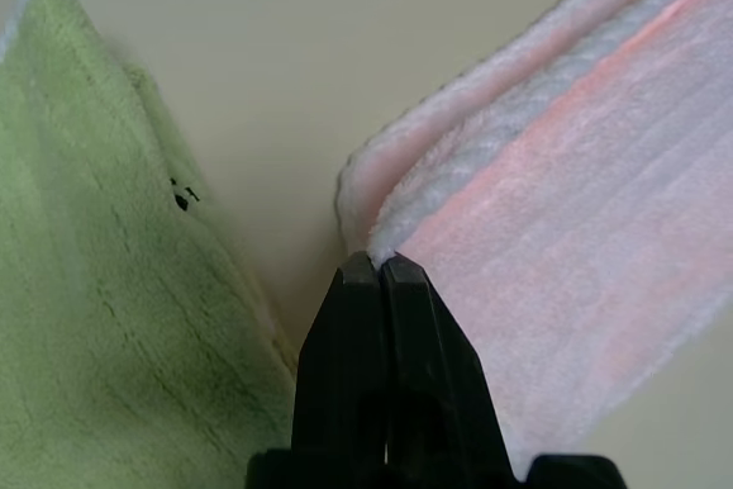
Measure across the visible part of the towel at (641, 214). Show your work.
True span: about 12.7 cm
Edges: (513, 42), (716, 313)
Span in pixels = sqrt((716 - 513)^2 + (313 - 42)^2) = 339 px
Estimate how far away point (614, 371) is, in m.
0.155
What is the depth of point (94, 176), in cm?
14.7
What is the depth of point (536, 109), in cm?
16.1
